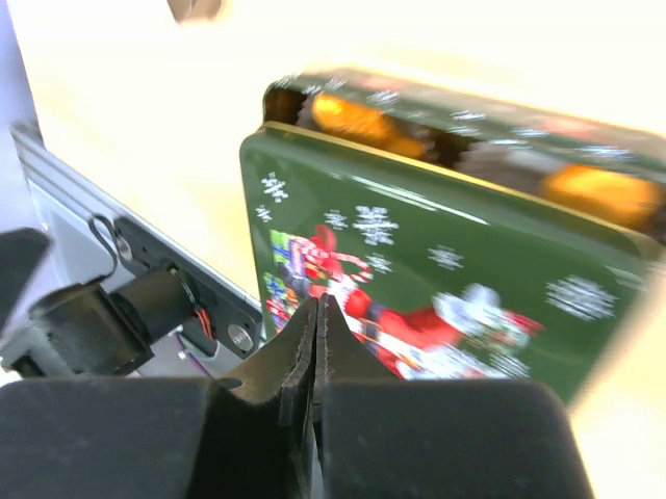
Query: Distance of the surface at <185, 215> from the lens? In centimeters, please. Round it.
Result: 36 cm
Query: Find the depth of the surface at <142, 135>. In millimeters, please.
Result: 343 mm
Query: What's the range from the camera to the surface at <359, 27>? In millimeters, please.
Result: 202 mm
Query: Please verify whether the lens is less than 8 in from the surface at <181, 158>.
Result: no
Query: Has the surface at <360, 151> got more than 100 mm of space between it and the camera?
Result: yes
